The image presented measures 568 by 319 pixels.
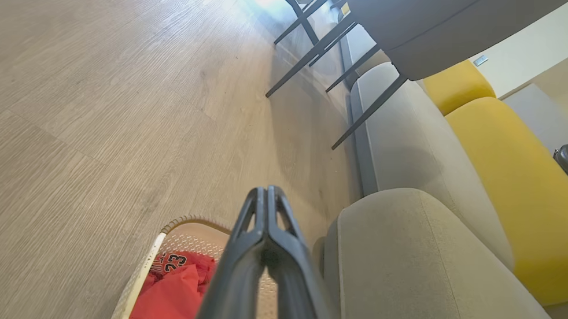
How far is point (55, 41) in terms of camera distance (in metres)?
0.593

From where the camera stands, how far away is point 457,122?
5.847ft

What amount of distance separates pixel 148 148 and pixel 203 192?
0.517 feet

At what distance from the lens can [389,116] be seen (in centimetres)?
131.1

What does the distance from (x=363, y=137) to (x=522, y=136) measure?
0.891m

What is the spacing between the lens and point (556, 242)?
1.100m

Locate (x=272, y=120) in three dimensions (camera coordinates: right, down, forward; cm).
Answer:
(-4.5, -14.4, 104.0)

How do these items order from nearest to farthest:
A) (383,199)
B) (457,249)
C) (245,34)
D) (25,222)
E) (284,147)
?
1. (25,222)
2. (457,249)
3. (383,199)
4. (284,147)
5. (245,34)

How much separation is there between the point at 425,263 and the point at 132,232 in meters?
0.555

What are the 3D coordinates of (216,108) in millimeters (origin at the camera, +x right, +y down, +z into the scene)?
(-206, -155, 856)

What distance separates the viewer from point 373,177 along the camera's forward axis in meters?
1.190

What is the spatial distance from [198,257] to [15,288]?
0.825 ft

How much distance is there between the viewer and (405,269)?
56.8cm

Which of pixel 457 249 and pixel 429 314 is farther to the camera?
pixel 457 249

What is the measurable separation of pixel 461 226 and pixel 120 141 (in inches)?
31.78

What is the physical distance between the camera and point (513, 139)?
149.8 centimetres

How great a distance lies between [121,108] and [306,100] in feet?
2.852

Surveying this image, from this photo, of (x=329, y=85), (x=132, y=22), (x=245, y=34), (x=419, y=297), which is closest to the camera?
(x=419, y=297)

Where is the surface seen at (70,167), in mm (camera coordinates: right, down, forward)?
(-379, 14, 483)

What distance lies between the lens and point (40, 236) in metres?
0.400

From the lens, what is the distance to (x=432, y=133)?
114.5 centimetres

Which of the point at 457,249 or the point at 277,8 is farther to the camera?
the point at 277,8

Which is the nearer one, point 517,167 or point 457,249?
point 457,249
